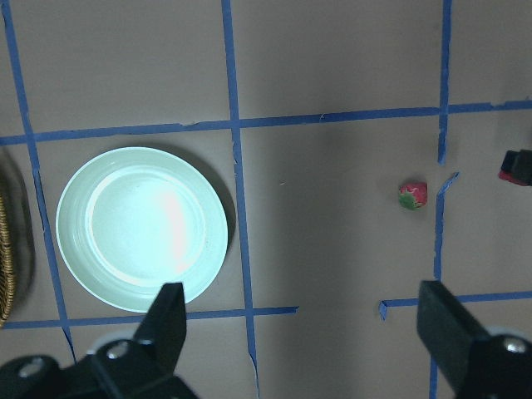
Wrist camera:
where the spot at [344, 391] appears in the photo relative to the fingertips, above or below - below
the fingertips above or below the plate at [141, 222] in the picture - below
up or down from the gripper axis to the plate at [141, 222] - down
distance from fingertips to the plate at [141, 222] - 0.351 meters
